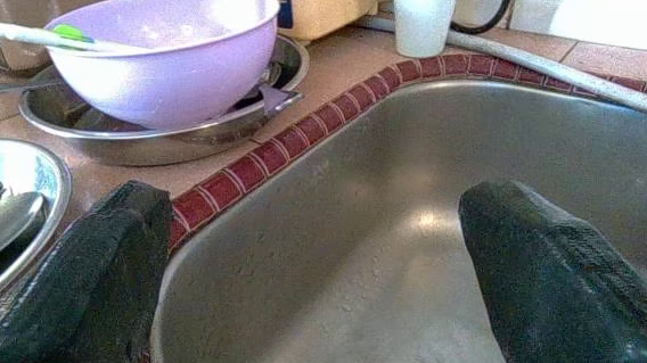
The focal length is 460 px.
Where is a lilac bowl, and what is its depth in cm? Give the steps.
Position in the image: (147, 89)
Opposite edges: (57, 67), (271, 51)
Apparent size = √((271 - 57)² + (67 - 51)²) = 215 px
Physical size ≈ 11.4 cm
Depth = focal length · physical size / apparent size = 460 · 11.4 / 215 = 24.4 cm
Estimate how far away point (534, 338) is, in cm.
7.3
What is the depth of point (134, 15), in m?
0.31
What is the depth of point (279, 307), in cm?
27.9
